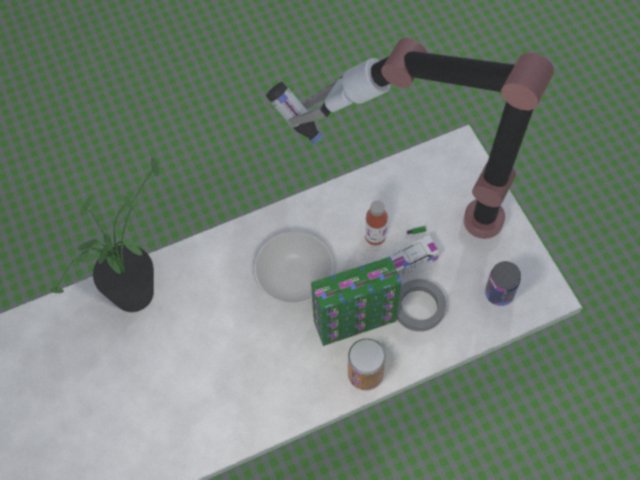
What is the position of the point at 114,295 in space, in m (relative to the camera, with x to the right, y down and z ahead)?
(-0.414, 0.112, 1.997)

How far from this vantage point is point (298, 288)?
2.11 m

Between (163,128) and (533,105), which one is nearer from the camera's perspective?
(533,105)

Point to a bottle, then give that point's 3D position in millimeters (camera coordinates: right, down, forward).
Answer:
(292, 110), at (-60, -282, 2163)

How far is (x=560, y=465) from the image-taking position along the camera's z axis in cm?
271.1

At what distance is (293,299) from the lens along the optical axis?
6.856 feet

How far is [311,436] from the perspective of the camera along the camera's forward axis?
2.76 metres

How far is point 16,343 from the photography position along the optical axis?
207.5 cm

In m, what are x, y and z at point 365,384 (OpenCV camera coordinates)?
(0.091, 0.288, 1.976)

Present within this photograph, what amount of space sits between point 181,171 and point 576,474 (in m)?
1.49

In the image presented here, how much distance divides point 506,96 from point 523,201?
1.41 m

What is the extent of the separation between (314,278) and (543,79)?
689mm

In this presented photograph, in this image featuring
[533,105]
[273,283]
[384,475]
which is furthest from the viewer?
[384,475]

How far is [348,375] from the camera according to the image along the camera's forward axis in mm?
2007

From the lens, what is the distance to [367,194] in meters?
2.22

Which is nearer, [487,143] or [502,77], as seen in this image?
[502,77]

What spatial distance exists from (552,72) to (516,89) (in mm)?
77

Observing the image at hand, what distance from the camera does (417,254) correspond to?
2.10 metres

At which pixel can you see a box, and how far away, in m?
[356,300], 1.899 m
